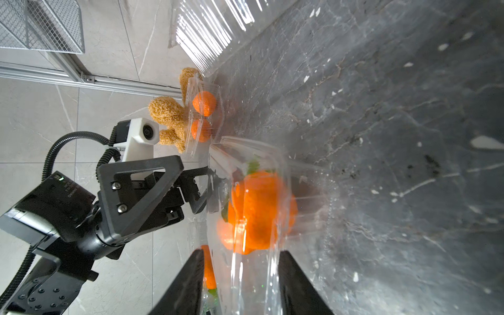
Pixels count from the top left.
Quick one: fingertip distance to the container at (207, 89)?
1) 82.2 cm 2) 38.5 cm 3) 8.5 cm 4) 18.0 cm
2
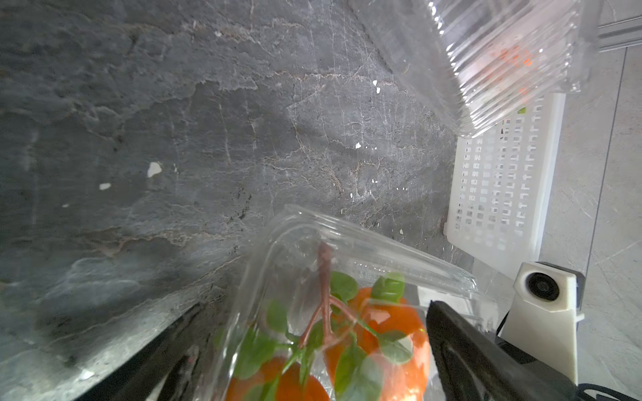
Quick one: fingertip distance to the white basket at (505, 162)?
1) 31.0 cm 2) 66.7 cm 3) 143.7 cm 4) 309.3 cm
1
